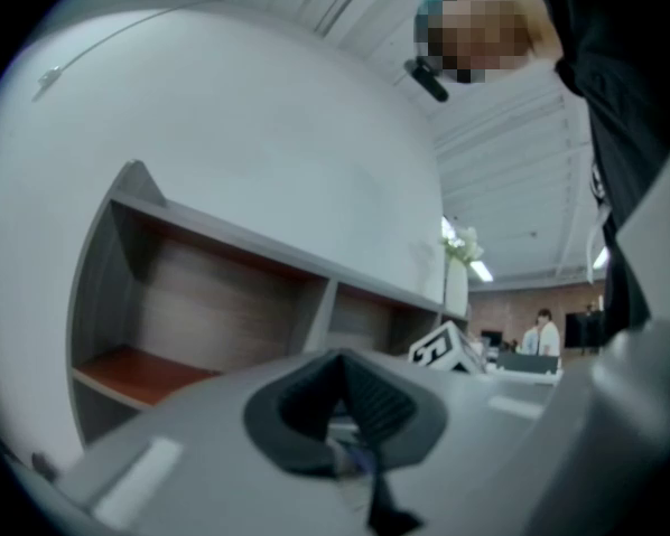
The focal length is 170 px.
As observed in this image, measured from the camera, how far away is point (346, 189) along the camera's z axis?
0.439m

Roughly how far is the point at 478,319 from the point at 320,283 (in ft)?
19.224

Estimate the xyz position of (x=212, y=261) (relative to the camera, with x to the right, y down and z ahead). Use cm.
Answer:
(-21.1, -1.1, 25.5)

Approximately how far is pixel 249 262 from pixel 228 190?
167 mm

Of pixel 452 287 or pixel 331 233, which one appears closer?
pixel 331 233

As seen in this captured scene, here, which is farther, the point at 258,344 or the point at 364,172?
the point at 364,172

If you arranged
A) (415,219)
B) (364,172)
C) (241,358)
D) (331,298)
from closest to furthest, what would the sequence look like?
(331,298) < (241,358) < (364,172) < (415,219)

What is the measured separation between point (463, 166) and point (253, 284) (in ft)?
7.245

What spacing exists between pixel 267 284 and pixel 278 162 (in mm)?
278

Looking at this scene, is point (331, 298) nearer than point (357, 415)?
No

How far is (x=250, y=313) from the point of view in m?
0.278

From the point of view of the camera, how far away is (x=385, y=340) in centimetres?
44.5

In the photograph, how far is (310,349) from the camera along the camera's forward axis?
214mm

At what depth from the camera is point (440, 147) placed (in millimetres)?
1298

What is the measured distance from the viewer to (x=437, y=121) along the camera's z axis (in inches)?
41.89

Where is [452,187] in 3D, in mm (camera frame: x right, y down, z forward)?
(1456, -1006, 1729)

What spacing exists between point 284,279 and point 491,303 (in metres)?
5.926

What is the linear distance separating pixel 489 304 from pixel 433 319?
5593 mm

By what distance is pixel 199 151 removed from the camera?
0.252m

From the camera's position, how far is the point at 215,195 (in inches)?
10.61

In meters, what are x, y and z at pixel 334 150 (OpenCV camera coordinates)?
(-0.002, -0.345, 0.435)

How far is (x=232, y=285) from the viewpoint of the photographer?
0.879ft

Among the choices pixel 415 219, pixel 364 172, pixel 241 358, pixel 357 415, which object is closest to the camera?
pixel 357 415
